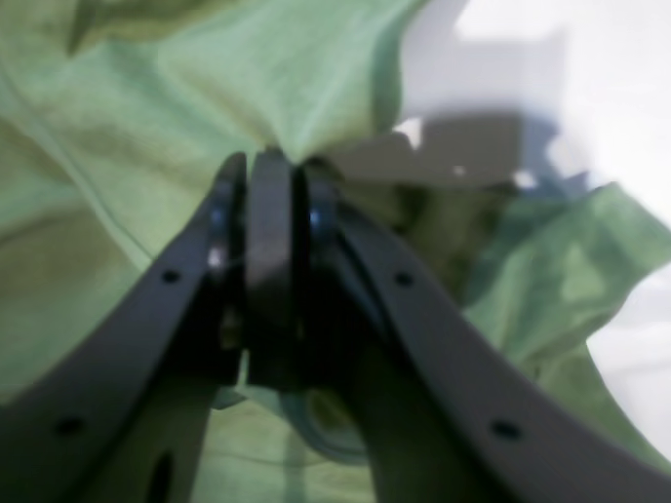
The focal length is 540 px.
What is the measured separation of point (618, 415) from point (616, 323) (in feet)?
0.129

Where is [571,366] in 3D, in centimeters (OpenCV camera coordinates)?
(8.3, 4.1, 20.2)

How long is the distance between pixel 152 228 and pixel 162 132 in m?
0.033

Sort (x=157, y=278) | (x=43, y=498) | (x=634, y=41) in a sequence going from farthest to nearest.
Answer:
(x=634, y=41) > (x=157, y=278) > (x=43, y=498)

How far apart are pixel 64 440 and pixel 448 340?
0.047 m

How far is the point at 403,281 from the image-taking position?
0.086 meters

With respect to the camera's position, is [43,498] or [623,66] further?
[623,66]

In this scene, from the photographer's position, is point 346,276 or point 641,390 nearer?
point 346,276

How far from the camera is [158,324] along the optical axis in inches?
2.81

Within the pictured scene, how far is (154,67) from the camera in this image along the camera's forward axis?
0.157 meters

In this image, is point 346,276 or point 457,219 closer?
point 346,276

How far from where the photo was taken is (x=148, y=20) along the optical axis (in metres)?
0.152

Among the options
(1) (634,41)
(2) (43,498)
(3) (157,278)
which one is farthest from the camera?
(1) (634,41)

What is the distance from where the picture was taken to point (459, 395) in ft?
0.207

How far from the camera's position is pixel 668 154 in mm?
177

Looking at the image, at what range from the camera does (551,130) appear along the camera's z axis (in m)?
0.179

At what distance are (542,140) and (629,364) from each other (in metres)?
0.093

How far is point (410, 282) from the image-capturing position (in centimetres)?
8.5

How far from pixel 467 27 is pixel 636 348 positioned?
13.1 centimetres

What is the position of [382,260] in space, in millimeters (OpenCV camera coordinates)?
(7, 1, 88)

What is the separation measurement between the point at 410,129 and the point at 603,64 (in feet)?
0.197

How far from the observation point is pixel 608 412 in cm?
21.4

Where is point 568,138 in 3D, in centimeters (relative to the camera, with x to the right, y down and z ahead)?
(7.4, -3.6, 17.9)
